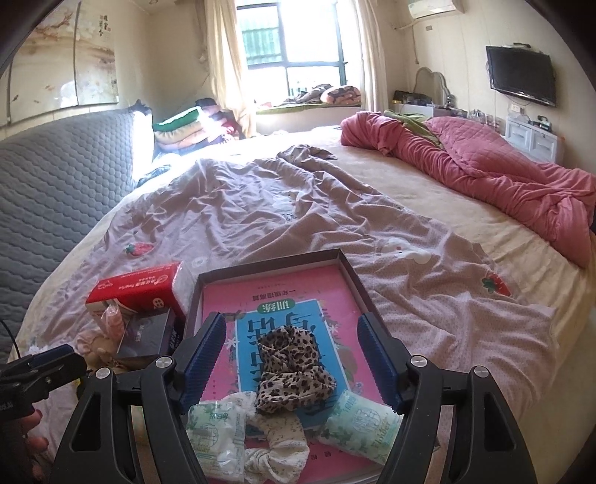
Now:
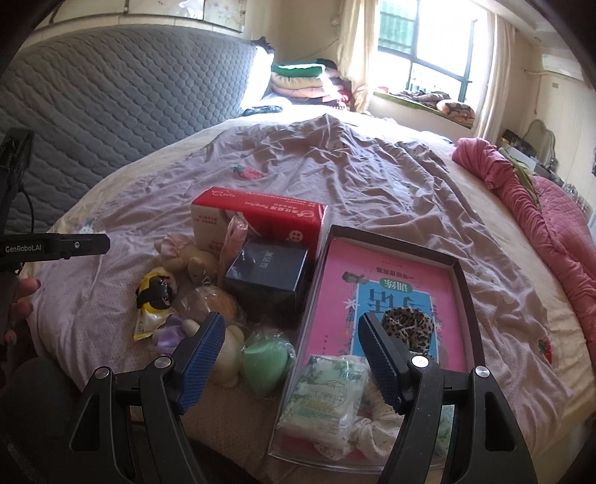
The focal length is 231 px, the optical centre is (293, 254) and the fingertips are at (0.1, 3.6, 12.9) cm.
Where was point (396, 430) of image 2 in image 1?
[298, 454]
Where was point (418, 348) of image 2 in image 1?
[296, 367]
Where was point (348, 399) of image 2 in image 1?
[222, 438]
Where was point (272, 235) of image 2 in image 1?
[143, 308]
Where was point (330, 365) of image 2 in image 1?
[203, 410]
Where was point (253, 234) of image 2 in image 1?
[132, 313]
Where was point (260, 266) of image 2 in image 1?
[137, 340]
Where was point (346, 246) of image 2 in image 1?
[219, 288]
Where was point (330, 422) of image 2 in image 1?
[210, 460]
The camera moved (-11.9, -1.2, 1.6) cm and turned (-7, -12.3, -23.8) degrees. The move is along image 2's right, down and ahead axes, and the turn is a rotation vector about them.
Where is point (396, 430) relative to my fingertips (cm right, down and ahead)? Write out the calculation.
In image 1: (298, 454)
Lens distortion: too large to triangulate
Depth by eye ≈ 13.9 cm
Right of the camera ≈ 8.8 cm
Down from the camera ≈ 15.0 cm
Offset = (right, down, depth) − fingertips = (8.8, 15.0, 13.9) − (0.1, 3.6, 12.9) = (8.7, 11.4, 1.0) cm
If I closed now, would that point be between the fingertips? no
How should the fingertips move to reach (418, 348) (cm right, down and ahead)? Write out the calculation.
In image 1: (296, 367)
Lens distortion: too large to triangulate
Depth by eye ≈ 19.7 cm
Right of the camera ≈ 12.7 cm
Down from the camera ≈ 9.6 cm
Offset = (right, down, depth) − fingertips = (12.7, 9.6, 19.7) − (0.1, 3.6, 12.9) = (12.6, 6.0, 6.8) cm
If I closed now, would that point be between the fingertips? no
